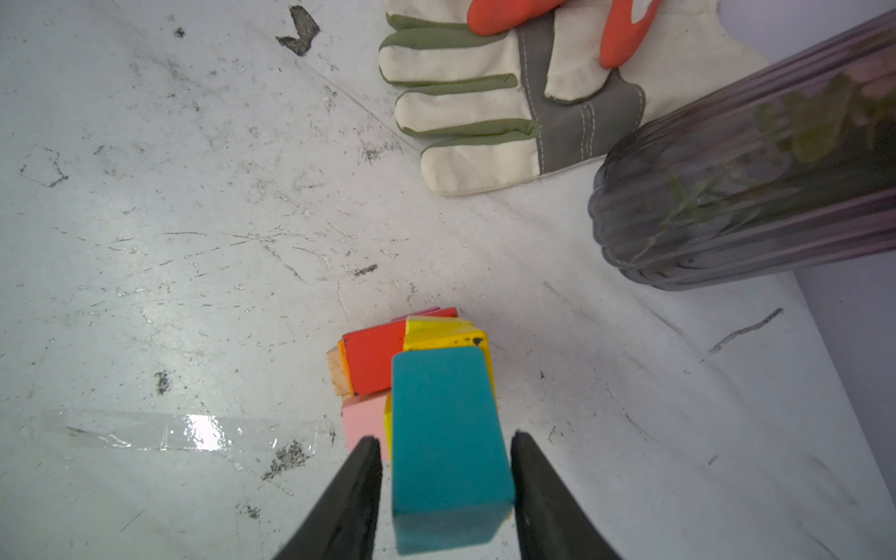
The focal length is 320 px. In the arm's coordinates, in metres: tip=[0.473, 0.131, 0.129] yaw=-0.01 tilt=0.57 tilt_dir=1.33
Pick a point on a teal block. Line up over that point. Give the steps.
Teal block: at (452, 479)
Spot straight below the gripper: (438, 450)
Error right in the picture: about 0.001 m
Error up in the picture: about 0.001 m
Picture right, in the arm's axes = (cos(yaw), sin(yaw)) = (cos(-0.01), sin(-0.01)) = (1.000, -0.010)
Picture up, in the arm's axes = (-sin(yaw), cos(yaw)) = (0.010, 1.000)
Move = error right * picture right + error up * picture up = 0.001 * (1.000, -0.010) + 0.001 * (0.010, 1.000) = (0.001, 0.001) m
New position = tip + move = (0.473, 0.131) + (0.001, 0.001) = (0.474, 0.132) m
Length of the move = sqrt(0.001^2 + 0.001^2) = 0.001 m
Lined up already (within 0.02 m)? 0.001 < 0.02, so yes
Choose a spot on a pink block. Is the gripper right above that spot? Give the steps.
Pink block: at (362, 409)
Spot straight below the gripper: (438, 450)
Error right in the picture: about -0.028 m
Error up in the picture: about -0.008 m (measured in the arm's xy plane; from this camera angle, the point appears above the landing spot)
Picture right, in the arm's axes = (cos(yaw), sin(yaw)) = (cos(-0.01), sin(-0.01)) = (1.000, -0.010)
Picture up, in the arm's axes = (-sin(yaw), cos(yaw)) = (0.010, 1.000)
Move = error right * picture right + error up * picture up = -0.028 * (1.000, -0.010) + (-0.008) * (0.010, 1.000) = (-0.028, -0.008) m
New position = tip + move = (0.473, 0.131) + (-0.028, -0.008) = (0.445, 0.123) m
Length of the move = sqrt((-0.028)^2 + (-0.008)^2) = 0.029 m
Lined up (within 0.02 m)? 0.029 >= 0.02, so no
